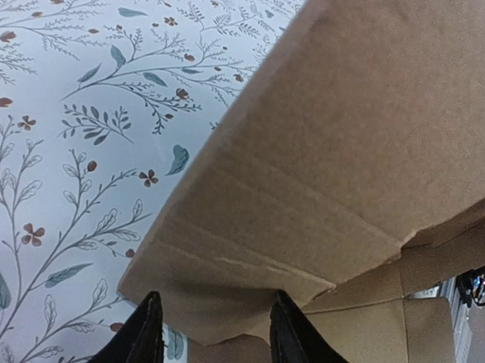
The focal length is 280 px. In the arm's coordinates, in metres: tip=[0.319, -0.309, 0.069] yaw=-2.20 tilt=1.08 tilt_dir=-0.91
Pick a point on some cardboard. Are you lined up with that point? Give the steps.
Cardboard: at (347, 151)
Going straight down, the gripper lands at: (196, 308)
Error right in the picture ≈ -0.004 m
Error up in the picture ≈ 0.026 m
Picture right, in the arm's axes = (cos(yaw), sin(yaw)) = (cos(-2.20), sin(-2.20)) = (-0.589, -0.808)
Picture up, in the arm's axes = (-sin(yaw), cos(yaw)) = (0.808, -0.589)
Move = error right × picture right + error up × picture up = -0.004 × (-0.589, -0.808) + 0.026 × (0.808, -0.589) = (0.023, -0.012) m
New position = tip + move = (0.319, -0.309) + (0.023, -0.012) = (0.342, -0.321) m
Length of the move = √(0.023² + (-0.012)²) = 0.026 m
Lined up (within 0.02 m)? 0.026 ≥ 0.02, so no
